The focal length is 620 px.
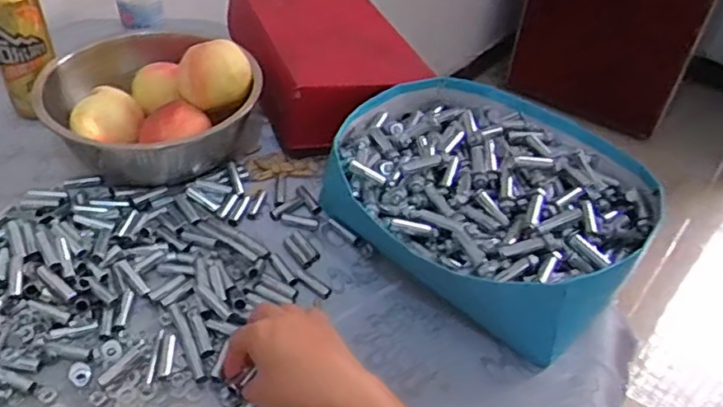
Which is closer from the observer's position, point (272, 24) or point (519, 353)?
point (519, 353)

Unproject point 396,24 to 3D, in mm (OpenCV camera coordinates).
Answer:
(121, -620, 2163)

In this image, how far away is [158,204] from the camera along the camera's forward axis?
64.6 cm

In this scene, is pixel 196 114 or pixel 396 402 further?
pixel 196 114

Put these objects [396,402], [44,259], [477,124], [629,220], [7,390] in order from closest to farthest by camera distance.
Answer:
[396,402] → [7,390] → [44,259] → [629,220] → [477,124]

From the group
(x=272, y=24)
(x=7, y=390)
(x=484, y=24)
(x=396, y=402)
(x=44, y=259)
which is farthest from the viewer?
(x=484, y=24)

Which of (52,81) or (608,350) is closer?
(608,350)

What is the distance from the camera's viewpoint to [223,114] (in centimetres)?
68.4

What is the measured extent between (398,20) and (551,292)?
179.5cm

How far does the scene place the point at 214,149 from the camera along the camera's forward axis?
0.664 metres

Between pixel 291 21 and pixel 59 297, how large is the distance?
0.415m

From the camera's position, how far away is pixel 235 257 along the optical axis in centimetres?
59.3

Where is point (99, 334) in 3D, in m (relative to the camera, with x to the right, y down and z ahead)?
(-0.226, 0.113, 0.519)

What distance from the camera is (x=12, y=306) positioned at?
1.675 ft

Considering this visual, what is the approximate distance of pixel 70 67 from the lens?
2.140ft

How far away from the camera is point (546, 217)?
1.853 ft

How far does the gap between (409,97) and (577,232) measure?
24.1cm

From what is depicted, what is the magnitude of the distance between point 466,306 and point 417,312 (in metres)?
0.047

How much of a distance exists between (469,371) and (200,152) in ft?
1.157

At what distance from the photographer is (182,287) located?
56.5 cm

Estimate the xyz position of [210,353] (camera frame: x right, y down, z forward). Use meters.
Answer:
(-0.126, 0.126, 0.509)

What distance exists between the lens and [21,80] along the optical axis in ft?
2.299

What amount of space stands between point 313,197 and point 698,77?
7.170 ft
